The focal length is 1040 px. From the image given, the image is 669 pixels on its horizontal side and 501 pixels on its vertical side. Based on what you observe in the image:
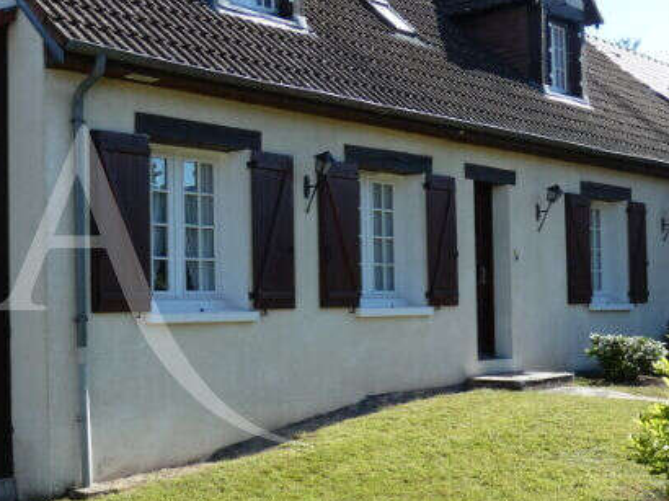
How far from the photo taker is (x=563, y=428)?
32.8ft

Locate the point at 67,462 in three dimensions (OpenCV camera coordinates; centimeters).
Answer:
(-220, 176, 835)

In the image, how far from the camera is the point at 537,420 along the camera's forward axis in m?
10.3

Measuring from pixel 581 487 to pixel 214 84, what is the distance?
4710mm

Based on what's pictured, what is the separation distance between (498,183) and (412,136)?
6.32 ft

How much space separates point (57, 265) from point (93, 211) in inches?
22.2

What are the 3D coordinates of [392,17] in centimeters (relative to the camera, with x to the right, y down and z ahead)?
(75, -322, 1487)

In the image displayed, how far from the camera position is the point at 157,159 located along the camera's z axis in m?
9.60

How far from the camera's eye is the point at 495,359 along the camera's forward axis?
14.0 meters

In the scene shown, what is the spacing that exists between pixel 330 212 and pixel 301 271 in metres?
0.78

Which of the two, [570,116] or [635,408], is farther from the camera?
[570,116]

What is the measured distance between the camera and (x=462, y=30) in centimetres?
1677

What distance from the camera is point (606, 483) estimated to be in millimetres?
8276

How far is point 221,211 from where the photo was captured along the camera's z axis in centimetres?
1015

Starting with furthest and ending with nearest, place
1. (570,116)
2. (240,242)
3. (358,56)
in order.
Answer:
(570,116)
(358,56)
(240,242)

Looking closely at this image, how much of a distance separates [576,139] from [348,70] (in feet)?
15.0

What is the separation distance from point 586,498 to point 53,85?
17.0ft

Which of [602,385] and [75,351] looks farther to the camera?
[602,385]

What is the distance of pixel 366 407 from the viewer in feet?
37.2

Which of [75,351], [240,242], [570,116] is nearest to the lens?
[75,351]

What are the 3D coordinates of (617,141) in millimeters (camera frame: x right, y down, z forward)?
(4111, -1614, 16578)

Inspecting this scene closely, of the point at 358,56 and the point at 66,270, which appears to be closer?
the point at 66,270

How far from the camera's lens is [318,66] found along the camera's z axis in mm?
11394
